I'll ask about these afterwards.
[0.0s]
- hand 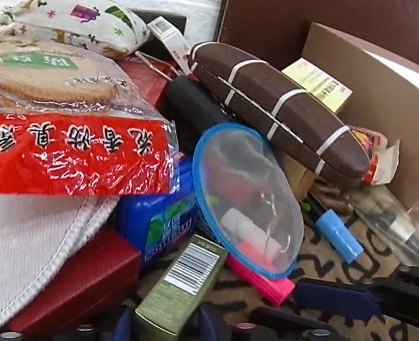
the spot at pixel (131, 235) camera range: 161 mm
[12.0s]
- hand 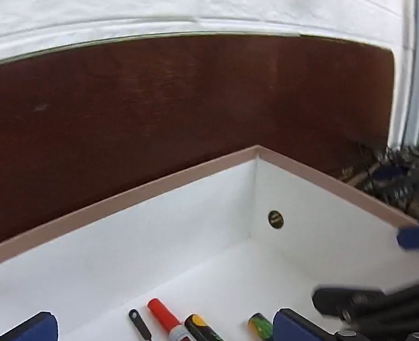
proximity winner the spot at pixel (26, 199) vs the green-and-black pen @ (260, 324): the spot at pixel (26, 199)
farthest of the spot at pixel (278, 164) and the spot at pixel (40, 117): the spot at pixel (278, 164)
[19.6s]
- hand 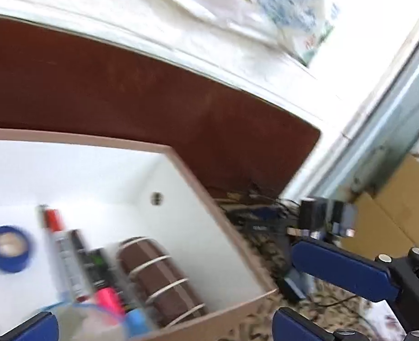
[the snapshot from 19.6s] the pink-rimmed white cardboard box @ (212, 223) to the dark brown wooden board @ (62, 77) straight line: 263 mm
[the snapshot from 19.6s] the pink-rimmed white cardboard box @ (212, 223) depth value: 445 mm
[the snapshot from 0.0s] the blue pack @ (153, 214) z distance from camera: 160 mm
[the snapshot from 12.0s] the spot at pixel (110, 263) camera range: 283 mm
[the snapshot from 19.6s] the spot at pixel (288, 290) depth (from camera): 586 mm
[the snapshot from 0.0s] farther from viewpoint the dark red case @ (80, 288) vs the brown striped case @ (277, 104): the brown striped case
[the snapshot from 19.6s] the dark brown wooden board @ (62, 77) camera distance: 353 mm
